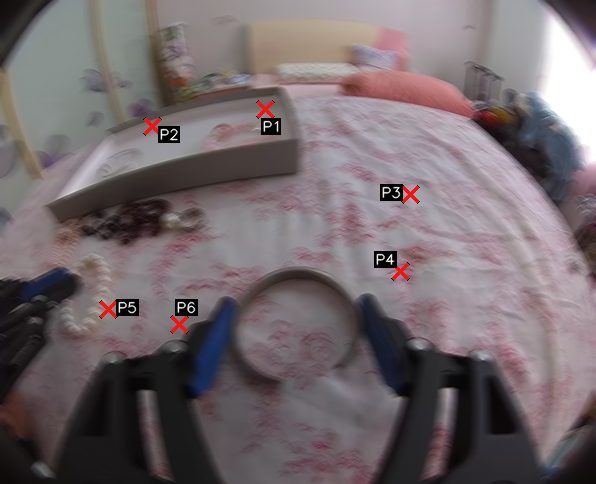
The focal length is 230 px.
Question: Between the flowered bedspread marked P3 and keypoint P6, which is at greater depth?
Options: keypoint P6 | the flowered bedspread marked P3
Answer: the flowered bedspread marked P3

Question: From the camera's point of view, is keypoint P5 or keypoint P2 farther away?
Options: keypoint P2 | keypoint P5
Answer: keypoint P2

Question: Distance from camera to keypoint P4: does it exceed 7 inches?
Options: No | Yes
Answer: No

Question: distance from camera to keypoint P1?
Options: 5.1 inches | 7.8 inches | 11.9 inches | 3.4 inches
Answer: 11.9 inches

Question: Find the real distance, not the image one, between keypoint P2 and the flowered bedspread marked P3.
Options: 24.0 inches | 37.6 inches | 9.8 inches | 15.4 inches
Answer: 15.4 inches

